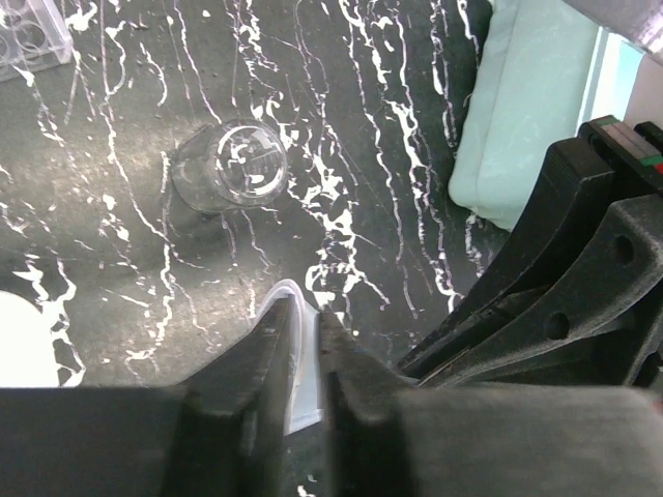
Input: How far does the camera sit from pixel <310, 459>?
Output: 36.9 centimeters
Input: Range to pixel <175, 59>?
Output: 29.5 centimeters
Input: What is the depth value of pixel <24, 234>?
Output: 25.0 centimeters
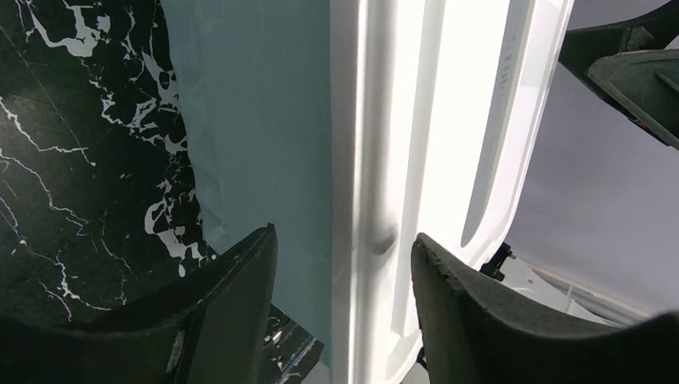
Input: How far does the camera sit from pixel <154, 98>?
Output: 22.6 centimeters
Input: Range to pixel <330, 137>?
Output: 14.0 centimeters
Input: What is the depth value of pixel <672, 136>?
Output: 24.8 centimeters
